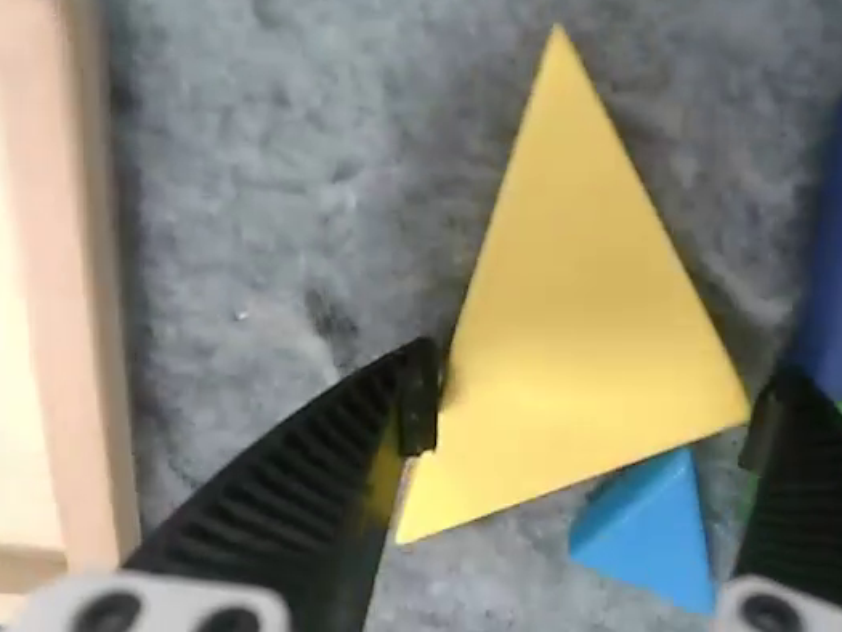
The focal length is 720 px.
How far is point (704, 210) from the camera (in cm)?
10.9
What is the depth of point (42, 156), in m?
0.098
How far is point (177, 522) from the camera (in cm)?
8.4
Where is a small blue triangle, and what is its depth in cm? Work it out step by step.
Pixel: (648, 526)
Endpoints: (569, 549), (704, 529)
Size in the image = sqrt((704 - 569)^2 + (549 - 529)^2) = 136 px
True size ≈ 2.5 cm
Distance from the camera = focal length * true size / size in the image = 720 * 2.5 / 136 = 13.2 cm
